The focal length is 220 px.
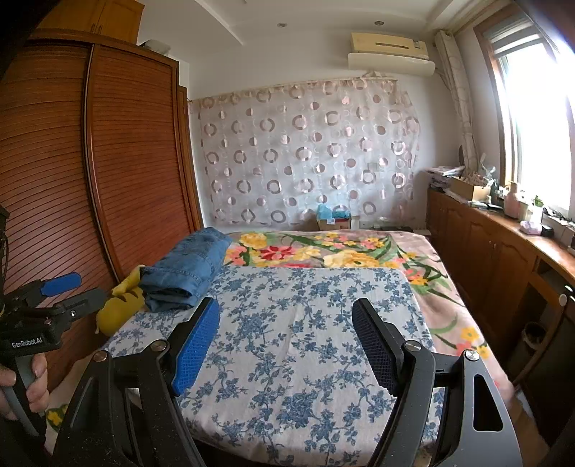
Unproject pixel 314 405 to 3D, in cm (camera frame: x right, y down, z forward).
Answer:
(4.0, 20.7, 23.8)

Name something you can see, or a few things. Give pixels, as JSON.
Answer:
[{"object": "counter", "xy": [515, 231]}]

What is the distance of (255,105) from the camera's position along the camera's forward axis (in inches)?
72.44

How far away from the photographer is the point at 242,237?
1.560 m

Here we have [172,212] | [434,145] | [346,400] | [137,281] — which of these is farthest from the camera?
[434,145]

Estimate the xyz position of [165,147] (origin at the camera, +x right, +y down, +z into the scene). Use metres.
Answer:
(-0.695, -0.585, 1.078)

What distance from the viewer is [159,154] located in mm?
1031

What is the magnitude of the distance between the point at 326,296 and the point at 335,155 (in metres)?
1.794

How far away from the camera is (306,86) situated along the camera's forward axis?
1700mm

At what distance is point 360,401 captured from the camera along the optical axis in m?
0.234

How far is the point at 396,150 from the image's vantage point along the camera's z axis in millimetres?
1788

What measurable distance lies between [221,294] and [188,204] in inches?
41.29

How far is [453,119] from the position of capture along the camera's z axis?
1.512 m

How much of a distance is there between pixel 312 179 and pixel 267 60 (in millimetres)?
1353

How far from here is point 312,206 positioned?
215.2 centimetres

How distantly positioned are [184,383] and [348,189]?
2.165 meters

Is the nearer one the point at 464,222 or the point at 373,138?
the point at 464,222

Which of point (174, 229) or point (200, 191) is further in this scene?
point (200, 191)
